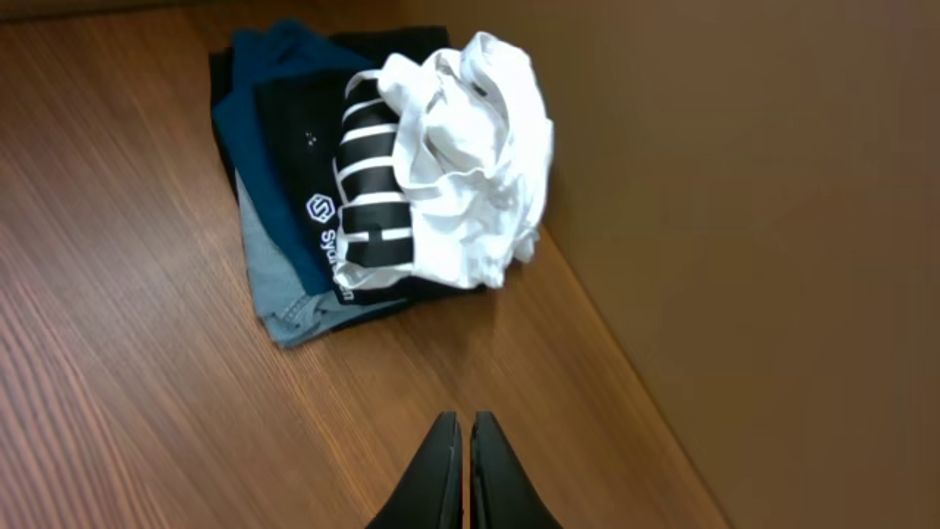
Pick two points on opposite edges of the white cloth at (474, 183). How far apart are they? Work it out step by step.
Real size ≈ 18.1 cm
Edge pixels: (459, 51), (486, 283)
Apparent size = √((486 − 459)² + (283 − 51)²) = 234 px
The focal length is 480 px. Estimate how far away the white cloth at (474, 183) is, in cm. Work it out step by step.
Distance = focal length × real size / apparent size = 480 × 18.1 / 234 = 37.1 cm
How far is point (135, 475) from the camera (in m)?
0.360
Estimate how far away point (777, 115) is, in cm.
40.0
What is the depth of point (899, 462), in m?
0.439
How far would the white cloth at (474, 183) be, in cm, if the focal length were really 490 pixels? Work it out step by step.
Distance = focal length × real size / apparent size = 490 × 18.1 / 234 = 37.9 cm
